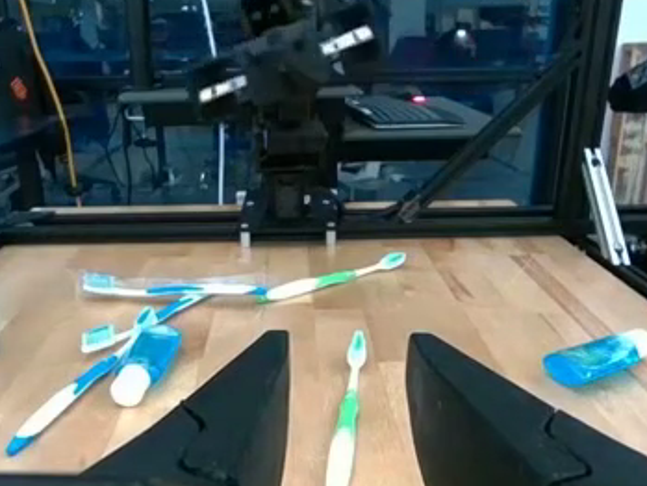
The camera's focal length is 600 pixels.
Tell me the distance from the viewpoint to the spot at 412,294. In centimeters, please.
Roughly 60.9 centimetres from the viewpoint.
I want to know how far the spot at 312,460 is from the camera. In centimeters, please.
Looks like 36.7 centimetres.
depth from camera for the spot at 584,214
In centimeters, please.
Around 78.7 centimetres.
